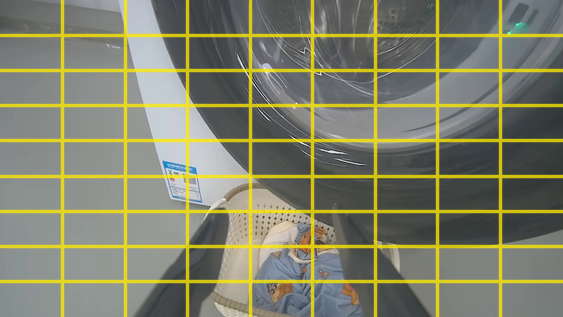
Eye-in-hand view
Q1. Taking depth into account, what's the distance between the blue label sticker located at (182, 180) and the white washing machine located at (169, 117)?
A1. ~14.6 centimeters

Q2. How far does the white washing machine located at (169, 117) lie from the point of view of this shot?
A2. 42.8 centimeters, roughly.

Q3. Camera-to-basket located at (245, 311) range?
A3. I'd estimate 32.1 centimeters.

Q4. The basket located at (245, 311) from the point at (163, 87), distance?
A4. My estimate is 32.7 centimeters.

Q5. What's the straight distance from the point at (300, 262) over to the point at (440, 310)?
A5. Just about 28.8 centimeters.

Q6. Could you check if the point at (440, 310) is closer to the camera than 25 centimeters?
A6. No

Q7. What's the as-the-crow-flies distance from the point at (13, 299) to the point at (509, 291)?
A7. About 91.5 centimeters, straight-line.

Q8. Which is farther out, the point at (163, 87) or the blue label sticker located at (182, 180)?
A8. The blue label sticker located at (182, 180) lies farther out.

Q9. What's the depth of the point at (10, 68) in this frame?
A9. That's 90.4 centimeters.

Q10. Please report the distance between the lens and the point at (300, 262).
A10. It's about 44.4 centimeters away.

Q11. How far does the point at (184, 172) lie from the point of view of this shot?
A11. 50.7 centimeters or so.

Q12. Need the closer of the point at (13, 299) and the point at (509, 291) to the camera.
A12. The point at (13, 299) is closest.

